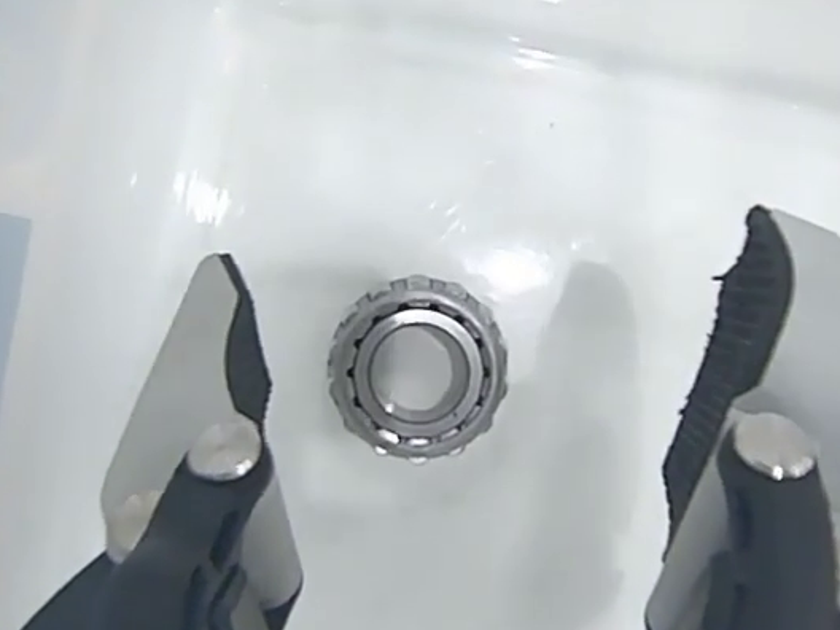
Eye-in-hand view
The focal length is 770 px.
Operator: Set the gripper width for the small steel roller bearing at (422,385): how wide is it?
Robot: Side to side, the width of the small steel roller bearing at (422,385) is about 35 mm.
Operator: what is distance of the small steel roller bearing at (422,385) to the camera
Robot: In camera coordinates, the small steel roller bearing at (422,385) has a depth of 160 mm.
